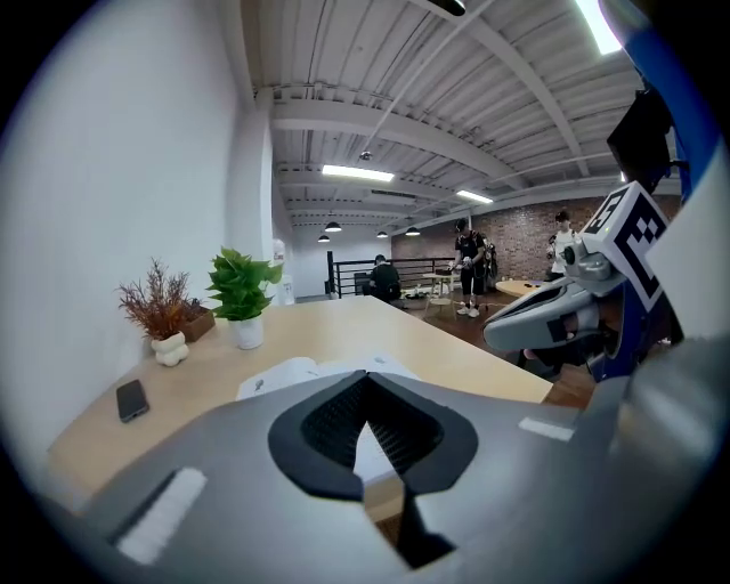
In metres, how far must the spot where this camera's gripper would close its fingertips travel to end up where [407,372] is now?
0.26

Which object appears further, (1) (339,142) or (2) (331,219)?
(2) (331,219)

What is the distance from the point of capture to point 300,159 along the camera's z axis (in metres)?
2.74

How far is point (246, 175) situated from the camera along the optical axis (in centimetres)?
117.2

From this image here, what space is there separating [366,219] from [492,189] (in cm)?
389.2

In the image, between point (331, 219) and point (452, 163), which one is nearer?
point (452, 163)

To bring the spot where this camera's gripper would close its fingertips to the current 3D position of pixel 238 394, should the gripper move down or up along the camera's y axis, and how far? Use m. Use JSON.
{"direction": "down", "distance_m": 0.162}

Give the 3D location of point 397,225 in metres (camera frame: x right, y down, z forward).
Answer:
(1.153, -2.047, 5.466)

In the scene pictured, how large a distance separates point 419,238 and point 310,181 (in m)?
3.84

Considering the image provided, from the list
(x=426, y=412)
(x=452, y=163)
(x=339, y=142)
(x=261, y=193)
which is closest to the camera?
(x=426, y=412)

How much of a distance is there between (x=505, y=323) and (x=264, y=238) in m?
1.70

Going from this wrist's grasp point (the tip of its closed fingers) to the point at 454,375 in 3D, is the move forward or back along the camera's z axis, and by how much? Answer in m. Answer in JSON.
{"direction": "forward", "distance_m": 0.203}

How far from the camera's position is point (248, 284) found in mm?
427

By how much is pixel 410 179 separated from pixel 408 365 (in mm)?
4633

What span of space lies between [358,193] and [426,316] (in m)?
3.71

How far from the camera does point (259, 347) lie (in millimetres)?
460

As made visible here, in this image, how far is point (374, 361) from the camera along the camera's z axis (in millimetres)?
372

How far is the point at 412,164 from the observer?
3.14 meters

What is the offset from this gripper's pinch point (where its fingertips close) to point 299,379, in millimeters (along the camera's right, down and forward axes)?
(-124, 117, 172)

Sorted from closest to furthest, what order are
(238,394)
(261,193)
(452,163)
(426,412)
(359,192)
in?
(426,412) < (238,394) < (261,193) < (452,163) < (359,192)

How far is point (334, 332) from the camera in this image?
567mm

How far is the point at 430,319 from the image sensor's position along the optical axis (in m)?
2.70

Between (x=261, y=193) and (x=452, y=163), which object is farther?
(x=452, y=163)

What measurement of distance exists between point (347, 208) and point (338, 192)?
31.63 inches

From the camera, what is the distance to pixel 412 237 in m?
5.54

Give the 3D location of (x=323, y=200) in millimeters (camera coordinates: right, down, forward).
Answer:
(-1204, -2655, 4870)

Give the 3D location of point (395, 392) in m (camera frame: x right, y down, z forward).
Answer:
(0.015, 0.050, 0.072)
